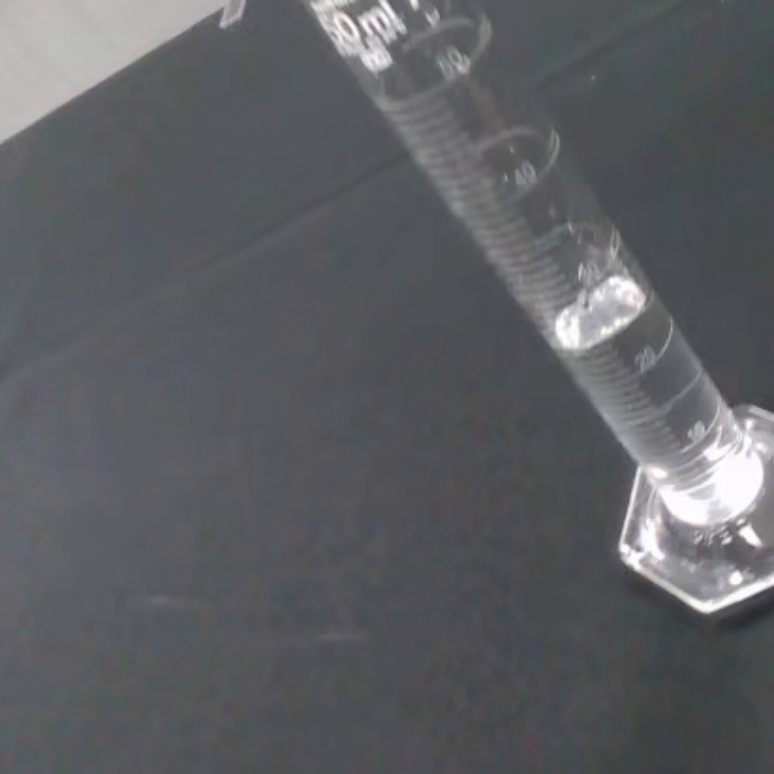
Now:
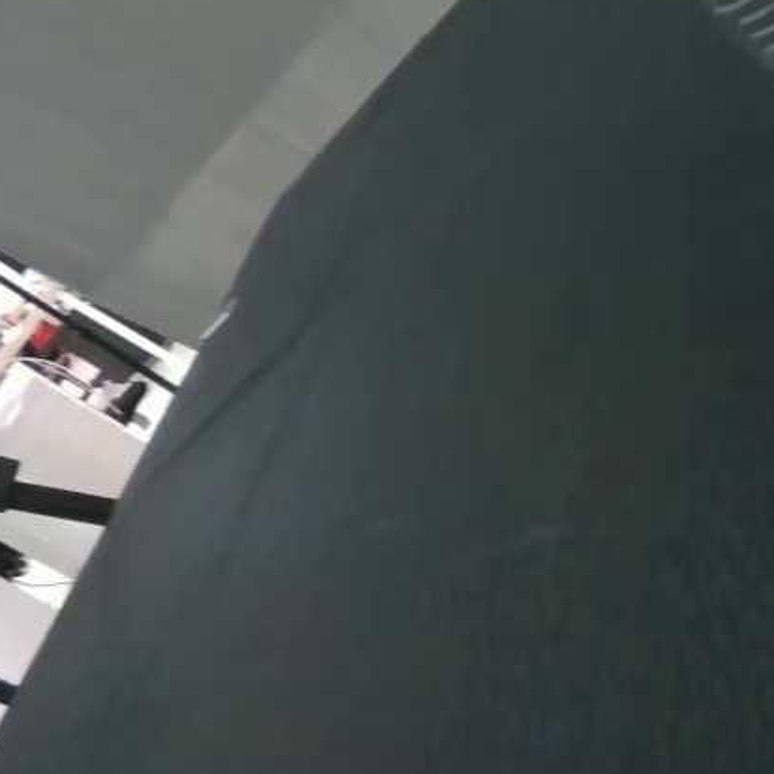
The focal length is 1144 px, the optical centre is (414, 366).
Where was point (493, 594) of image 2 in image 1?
[289, 682]
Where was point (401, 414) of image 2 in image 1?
[156, 494]
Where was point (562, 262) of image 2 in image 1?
[322, 392]
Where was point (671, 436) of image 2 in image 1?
[443, 577]
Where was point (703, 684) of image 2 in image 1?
[486, 773]
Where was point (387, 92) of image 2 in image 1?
[69, 120]
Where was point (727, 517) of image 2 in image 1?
[496, 651]
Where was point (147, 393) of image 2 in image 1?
out of view
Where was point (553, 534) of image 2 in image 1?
[343, 639]
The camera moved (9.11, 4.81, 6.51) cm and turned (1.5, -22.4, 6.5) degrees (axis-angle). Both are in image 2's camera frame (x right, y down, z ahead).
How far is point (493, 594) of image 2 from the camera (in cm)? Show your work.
Same point in image 1: (289, 682)
Lens distortion: small
Corrected for the turn = (289, 682) rotated by (-1.5, 22.4, -6.5) degrees = (787, 715)
Disparity in x = 787 - 493 = 294 px
Pixels from centre = 787 - 414 = 373 px
Depth = (focal length × move right - pixels from centre × move ahead) / disparity = (1144 × 9.11 - 373 × 6.51) / 294 = (10421.84 - 2428.23) / 294 = 7993.61 / 294 = 27.2 cm
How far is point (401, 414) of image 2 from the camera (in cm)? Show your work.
Same point in image 1: (156, 494)
Lens distortion: small
Corrected for the turn = (156, 494) rotated by (-1.5, 22.4, -6.5) degrees = (626, 526)
Disparity in x = 626 - 401 = 225 px
Pixels from centre = 626 - 414 = 212 px
Depth = (focal length × move right - pixels from centre × move ahead) / disparity = (1144 × 9.11 - 212 × 6.51) / 225 = (10421.84 - 1380.12) / 225 = 9041.72 / 225 = 40.2 cm
